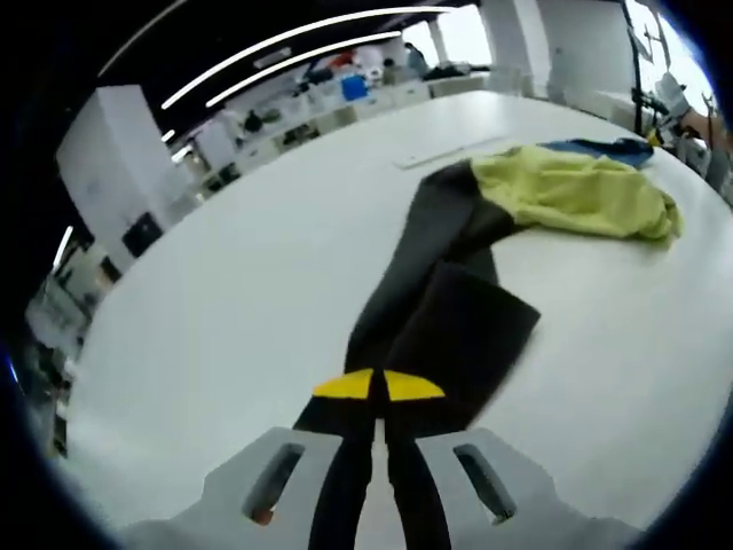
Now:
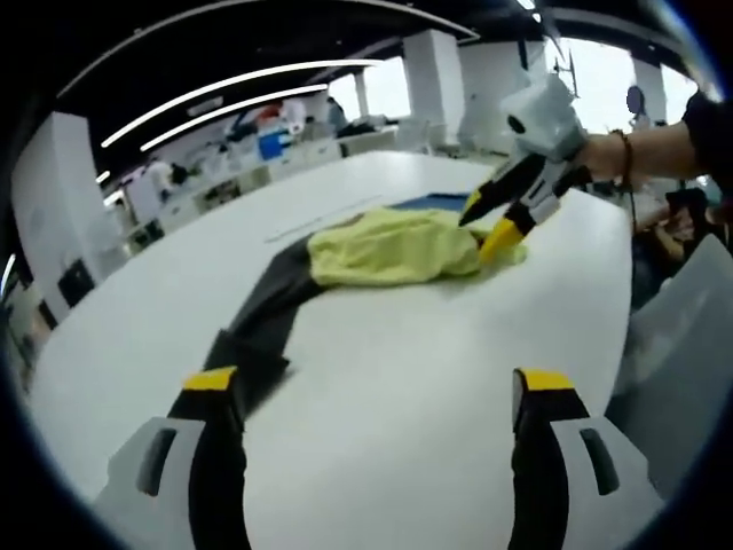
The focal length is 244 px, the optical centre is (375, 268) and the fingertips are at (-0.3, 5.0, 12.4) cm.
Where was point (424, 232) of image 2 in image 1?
[623, 178]
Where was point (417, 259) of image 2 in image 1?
[616, 209]
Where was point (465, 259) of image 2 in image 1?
[660, 221]
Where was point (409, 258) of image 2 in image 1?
[607, 206]
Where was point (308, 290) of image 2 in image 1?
[497, 227]
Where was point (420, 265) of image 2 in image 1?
[619, 218]
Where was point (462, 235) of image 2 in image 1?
[656, 192]
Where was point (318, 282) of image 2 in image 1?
[514, 217]
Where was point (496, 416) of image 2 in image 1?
out of view
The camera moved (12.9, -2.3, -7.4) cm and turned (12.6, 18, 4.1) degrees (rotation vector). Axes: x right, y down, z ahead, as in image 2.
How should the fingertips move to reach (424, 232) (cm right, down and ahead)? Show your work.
In image 1: (623, 178)
Lens distortion: too large to triangulate
Depth by eye ≈ 29.1 cm
Right of the camera ≈ 5.9 cm
Down from the camera ≈ -4.5 cm
Offset = (right, down, depth) - fingertips = (5.9, -4.5, 29.1) - (-0.3, 5.0, 12.4) = (6.2, -9.5, 16.7) cm
Is that point where the fingertips would close? no
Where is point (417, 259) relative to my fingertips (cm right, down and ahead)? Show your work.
In image 1: (616, 209)
Lens distortion: too large to triangulate
Depth by eye ≈ 29.6 cm
Right of the camera = (x - centre x) × depth / focal length = (417 - 375) × 29.6 / 244 = 5.1 cm
Down from the camera = (y - centre y) × depth / focal length = (259 - 268) × 29.6 / 244 = -1.1 cm
Offset = (right, down, depth) - fingertips = (5.1, -1.1, 29.6) - (-0.3, 5.0, 12.4) = (5.4, -6.1, 17.2) cm
Is that point where the fingertips would close? no
